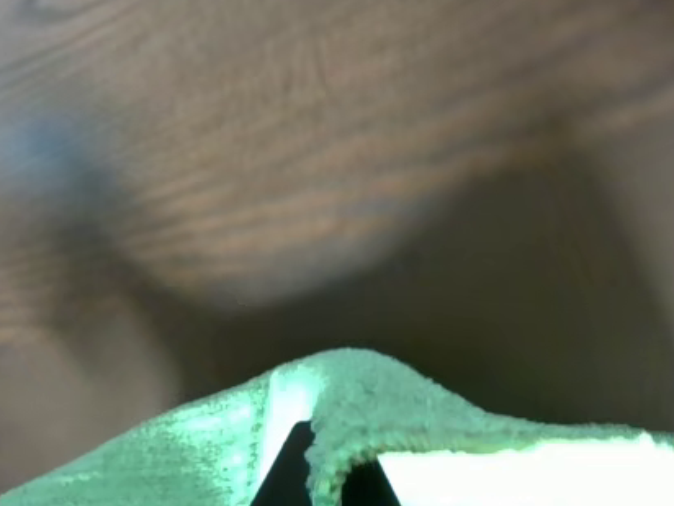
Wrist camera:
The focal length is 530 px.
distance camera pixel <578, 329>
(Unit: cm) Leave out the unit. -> 25.5
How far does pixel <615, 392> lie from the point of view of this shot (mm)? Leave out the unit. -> 249
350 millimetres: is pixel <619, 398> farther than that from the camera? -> no
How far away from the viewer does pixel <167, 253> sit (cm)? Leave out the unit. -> 35.2
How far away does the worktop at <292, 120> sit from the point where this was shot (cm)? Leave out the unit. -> 31.6
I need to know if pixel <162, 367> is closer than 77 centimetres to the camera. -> yes
